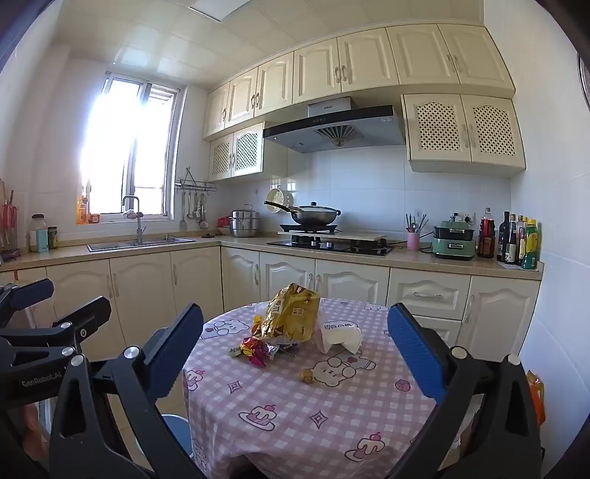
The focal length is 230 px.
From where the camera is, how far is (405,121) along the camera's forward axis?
3.617 ft

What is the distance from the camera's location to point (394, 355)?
384 millimetres

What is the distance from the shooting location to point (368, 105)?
1.301 m

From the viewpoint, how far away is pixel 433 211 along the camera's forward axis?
4.372 feet

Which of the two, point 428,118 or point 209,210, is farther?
point 209,210

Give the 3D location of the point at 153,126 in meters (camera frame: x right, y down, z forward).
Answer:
(-1.367, -1.097, 1.705)

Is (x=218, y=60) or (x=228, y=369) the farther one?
(x=218, y=60)

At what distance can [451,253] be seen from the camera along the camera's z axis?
3.043 feet

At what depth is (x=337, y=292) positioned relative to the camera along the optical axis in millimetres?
1164

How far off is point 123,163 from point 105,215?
0.510m

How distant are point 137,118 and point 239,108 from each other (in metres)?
0.983

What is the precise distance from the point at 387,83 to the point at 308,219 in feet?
3.352

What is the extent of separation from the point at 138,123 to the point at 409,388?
2425mm

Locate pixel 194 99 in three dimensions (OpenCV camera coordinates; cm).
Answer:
(-103.3, -145.2, 186.9)

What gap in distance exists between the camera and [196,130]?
6.437ft

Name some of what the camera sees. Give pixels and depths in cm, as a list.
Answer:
- pink checked cloth [295,424]: 22.9 cm
- crumpled gold snack bag [291,313]: 41.5 cm
- counter [221,241]: 164.8 cm
- small brown scrap [307,376]: 32.5 cm
- white crumpled tissue [341,337]: 40.3 cm
- wok [313,216]: 148.1 cm

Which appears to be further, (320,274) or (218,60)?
(218,60)

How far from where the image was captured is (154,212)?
1.841m
